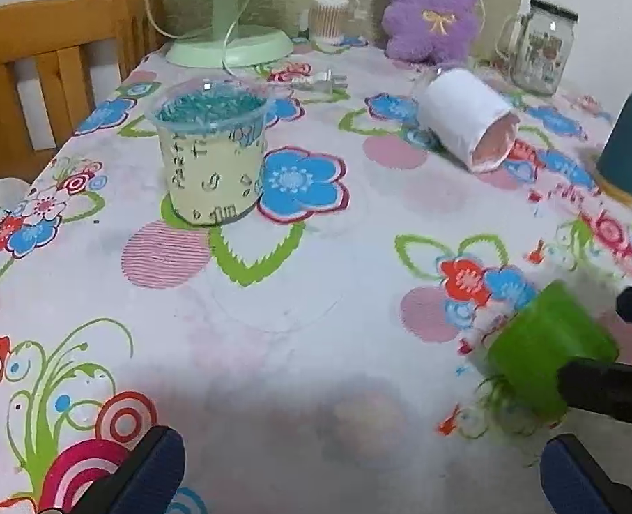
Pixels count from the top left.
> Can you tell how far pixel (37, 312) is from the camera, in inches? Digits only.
8.1
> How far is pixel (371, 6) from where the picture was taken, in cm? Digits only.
58.7
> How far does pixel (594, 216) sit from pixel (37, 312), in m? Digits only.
0.410
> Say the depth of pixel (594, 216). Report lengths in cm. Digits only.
30.6
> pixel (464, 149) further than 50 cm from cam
no
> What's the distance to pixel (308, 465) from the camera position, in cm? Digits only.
15.8
